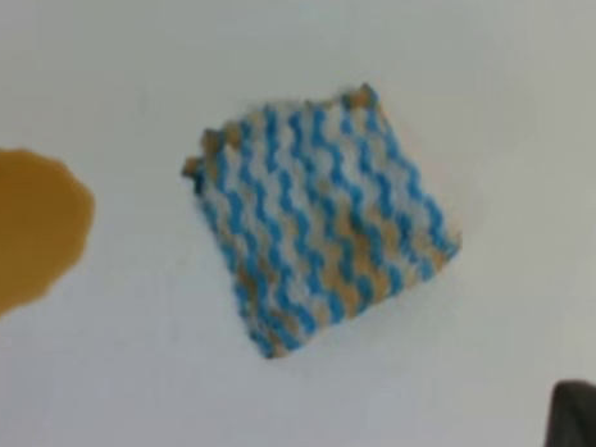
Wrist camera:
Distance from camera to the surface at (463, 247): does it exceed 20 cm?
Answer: yes
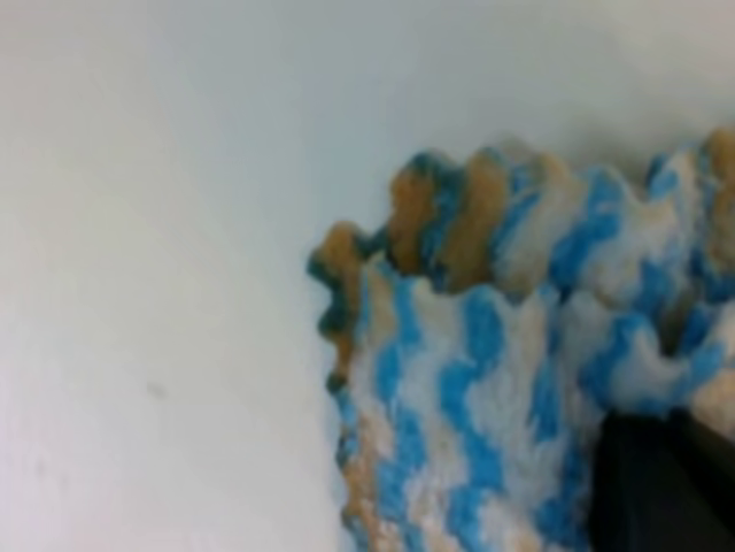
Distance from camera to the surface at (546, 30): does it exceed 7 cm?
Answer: yes
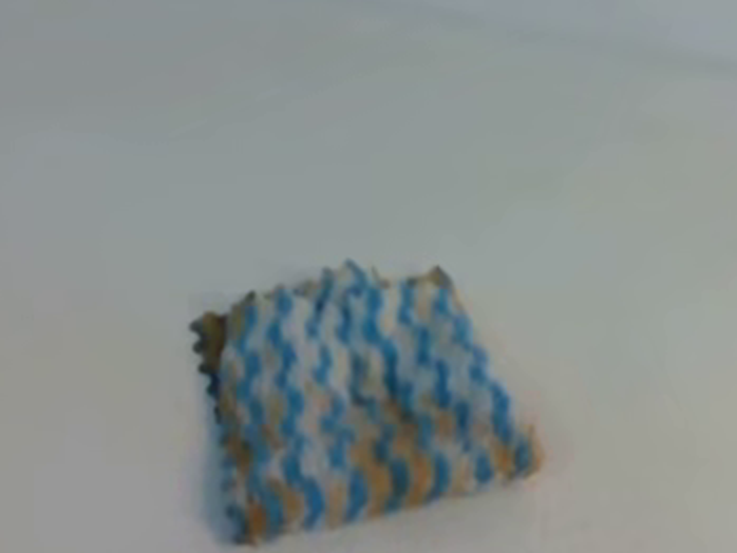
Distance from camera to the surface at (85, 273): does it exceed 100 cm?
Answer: no
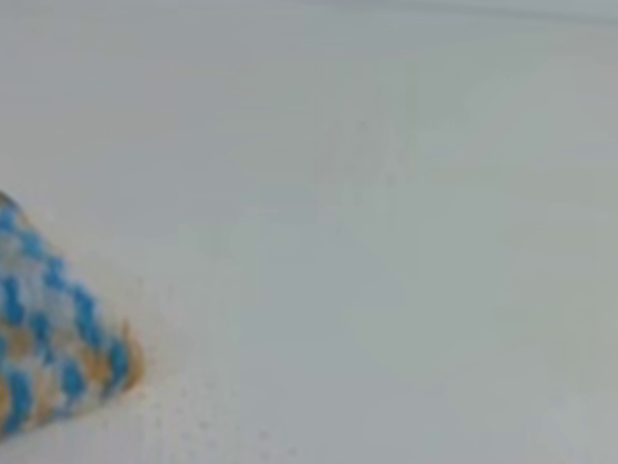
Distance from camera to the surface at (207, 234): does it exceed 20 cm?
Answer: yes
